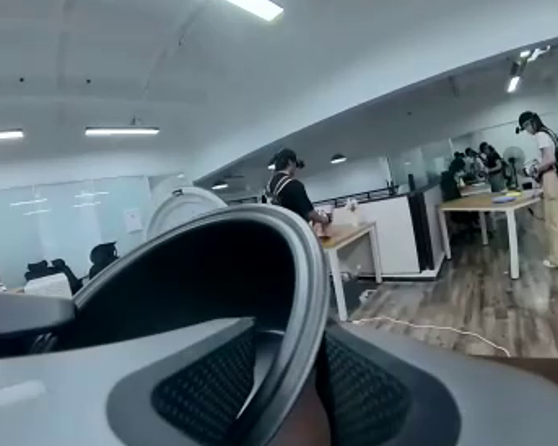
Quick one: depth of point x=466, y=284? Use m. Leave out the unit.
2.03

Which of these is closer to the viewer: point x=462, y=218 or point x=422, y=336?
point x=422, y=336

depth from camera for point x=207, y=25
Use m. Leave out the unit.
2.56

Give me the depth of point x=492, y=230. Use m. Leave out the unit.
3.07

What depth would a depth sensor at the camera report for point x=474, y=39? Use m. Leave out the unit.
1.53

